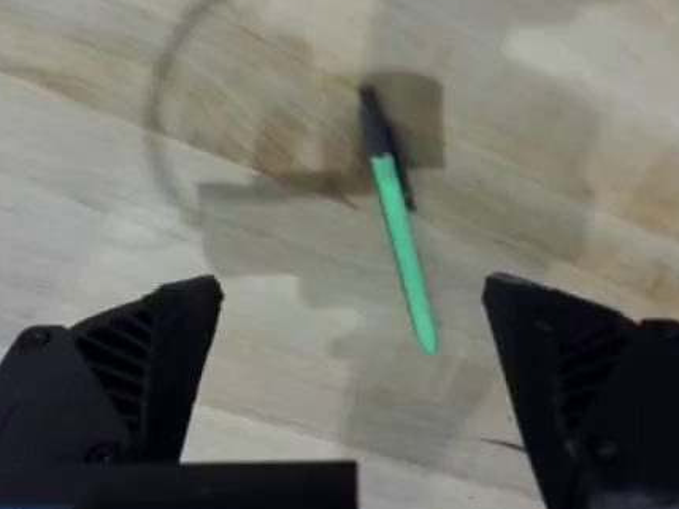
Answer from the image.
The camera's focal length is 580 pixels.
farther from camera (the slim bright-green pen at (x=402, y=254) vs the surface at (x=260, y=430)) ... the surface at (x=260, y=430)
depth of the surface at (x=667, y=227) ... 29.7 cm
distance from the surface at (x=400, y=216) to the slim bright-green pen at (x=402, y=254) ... 2.0 cm
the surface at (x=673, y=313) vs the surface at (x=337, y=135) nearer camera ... the surface at (x=337, y=135)
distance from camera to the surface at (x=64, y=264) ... 28.7 cm
